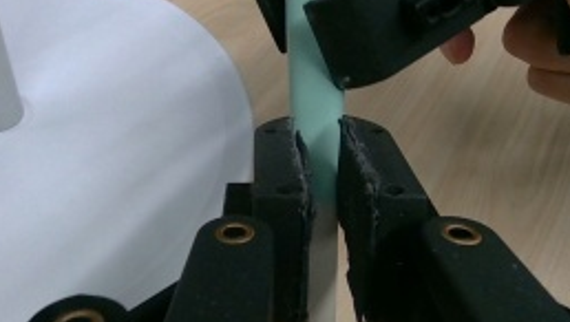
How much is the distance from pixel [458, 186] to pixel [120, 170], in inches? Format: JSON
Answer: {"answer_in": 6.1}
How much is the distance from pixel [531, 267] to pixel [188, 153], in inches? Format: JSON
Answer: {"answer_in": 6.2}
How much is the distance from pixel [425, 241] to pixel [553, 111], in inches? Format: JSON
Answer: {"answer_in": 10.0}
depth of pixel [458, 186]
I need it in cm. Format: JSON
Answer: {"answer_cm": 23.3}
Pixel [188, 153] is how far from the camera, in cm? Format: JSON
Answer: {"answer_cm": 20.0}
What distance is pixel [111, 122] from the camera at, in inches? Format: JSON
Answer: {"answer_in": 7.9}
